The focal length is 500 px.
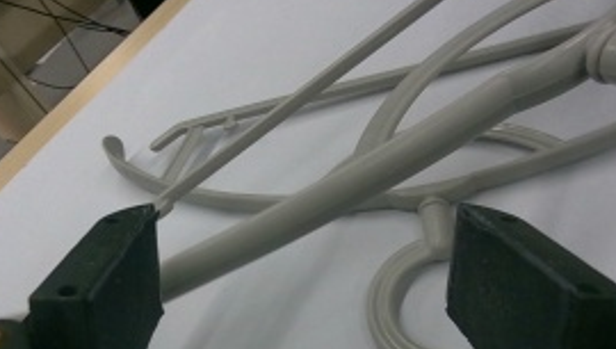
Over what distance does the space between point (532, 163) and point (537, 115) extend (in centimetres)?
4.0

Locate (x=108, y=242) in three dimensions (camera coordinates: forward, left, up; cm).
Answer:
(8.5, 3.6, -1.2)

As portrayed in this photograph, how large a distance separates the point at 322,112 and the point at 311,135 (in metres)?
0.021

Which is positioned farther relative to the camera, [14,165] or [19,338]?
[14,165]

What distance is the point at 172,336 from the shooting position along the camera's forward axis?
0.774ft

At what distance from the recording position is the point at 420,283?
8.46 inches

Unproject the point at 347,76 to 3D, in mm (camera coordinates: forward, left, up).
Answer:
(340, -26, 65)

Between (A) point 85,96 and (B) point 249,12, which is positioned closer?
(B) point 249,12

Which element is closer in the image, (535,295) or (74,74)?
(535,295)

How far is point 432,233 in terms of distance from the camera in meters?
0.220

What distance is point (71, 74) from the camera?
1991 millimetres

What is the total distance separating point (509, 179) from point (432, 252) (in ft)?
0.175

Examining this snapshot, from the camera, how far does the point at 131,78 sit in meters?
0.451

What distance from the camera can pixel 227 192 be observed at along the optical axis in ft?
0.944

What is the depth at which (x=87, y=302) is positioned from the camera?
0.068 m

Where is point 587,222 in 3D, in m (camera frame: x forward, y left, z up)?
(0.212, -0.114, -0.020)

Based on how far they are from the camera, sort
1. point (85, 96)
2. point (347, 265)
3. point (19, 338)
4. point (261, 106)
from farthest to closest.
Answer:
point (85, 96)
point (261, 106)
point (347, 265)
point (19, 338)

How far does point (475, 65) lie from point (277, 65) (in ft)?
0.479

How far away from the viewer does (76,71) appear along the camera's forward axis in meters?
1.999

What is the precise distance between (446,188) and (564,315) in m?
0.168

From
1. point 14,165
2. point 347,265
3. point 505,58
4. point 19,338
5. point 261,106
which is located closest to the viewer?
point 19,338

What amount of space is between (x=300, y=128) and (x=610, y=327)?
25.4 centimetres

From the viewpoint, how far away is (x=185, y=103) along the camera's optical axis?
0.387 meters
